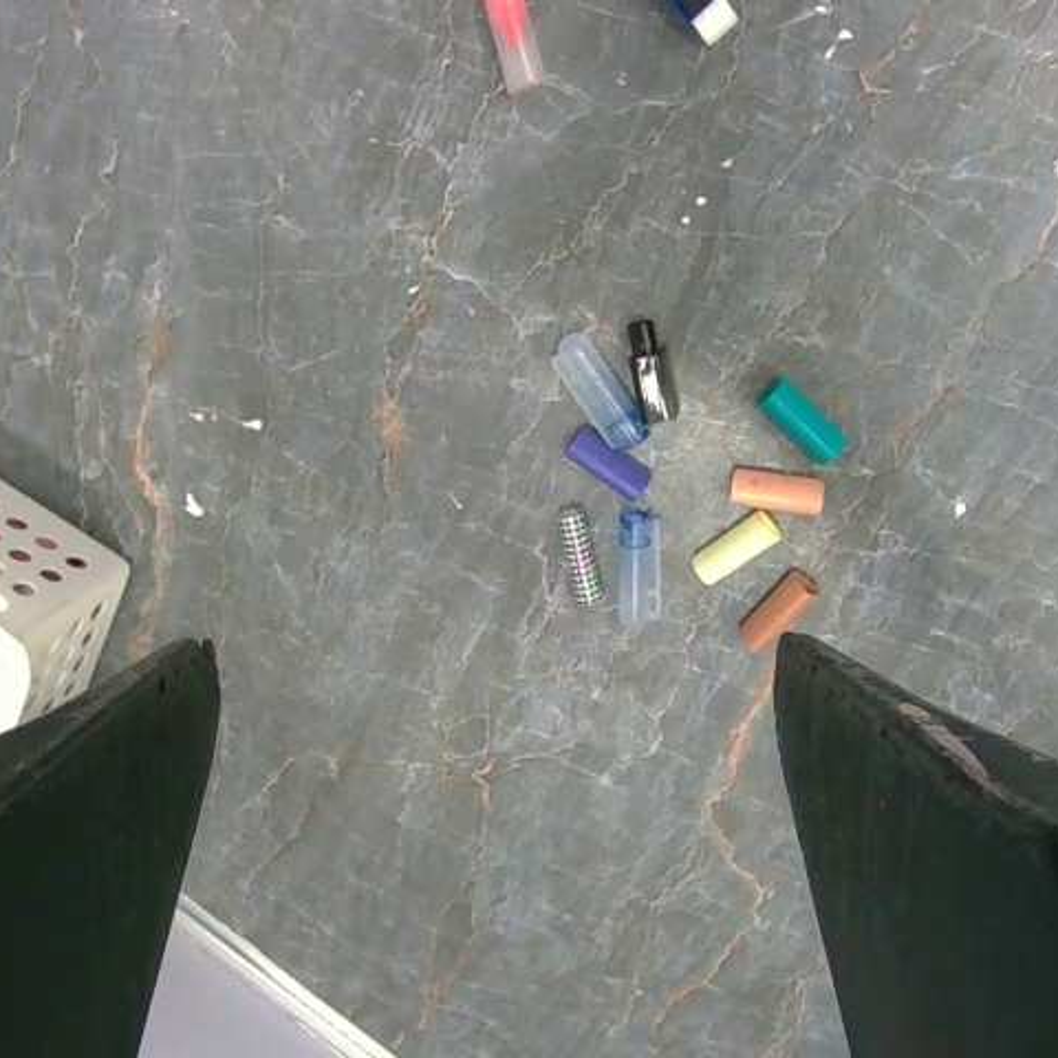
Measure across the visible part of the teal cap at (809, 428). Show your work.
True span ≈ 3.2 cm
Edge pixels: (767, 389), (838, 455)
Span in pixels = sqrt((838 - 767)^2 + (455 - 389)^2) = 97 px
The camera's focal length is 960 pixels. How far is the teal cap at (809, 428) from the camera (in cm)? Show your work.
Depth = focal length * true span / span in pixels = 960 * 3.2 / 97 = 31.7 cm
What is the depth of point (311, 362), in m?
0.357
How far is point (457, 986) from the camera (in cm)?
44.2
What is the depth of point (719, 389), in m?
0.322
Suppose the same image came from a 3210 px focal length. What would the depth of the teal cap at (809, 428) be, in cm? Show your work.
Depth = focal length * true span / span in pixels = 3210 * 3.2 / 97 = 105.9 cm
